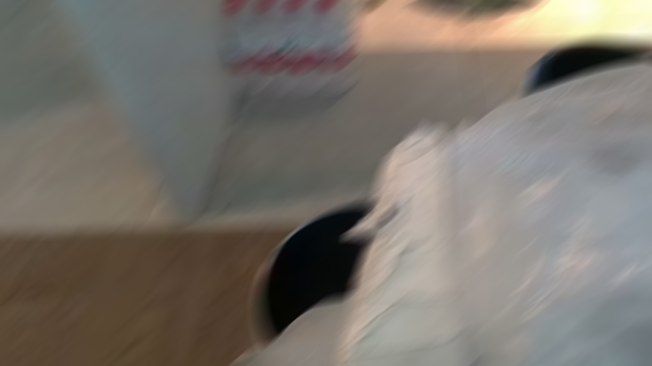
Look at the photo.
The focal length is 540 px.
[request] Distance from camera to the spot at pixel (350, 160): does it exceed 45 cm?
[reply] yes
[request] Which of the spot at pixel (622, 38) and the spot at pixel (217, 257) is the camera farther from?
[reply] The spot at pixel (622, 38) sits farther back.
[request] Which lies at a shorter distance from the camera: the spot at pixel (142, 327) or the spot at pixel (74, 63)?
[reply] The spot at pixel (142, 327) is closest.
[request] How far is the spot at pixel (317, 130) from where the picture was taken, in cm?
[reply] Roughly 112 cm from the viewpoint.
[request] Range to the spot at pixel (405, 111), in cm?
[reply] 112 cm from the camera.
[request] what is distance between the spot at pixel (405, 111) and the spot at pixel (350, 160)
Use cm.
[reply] That's roughly 18 cm.
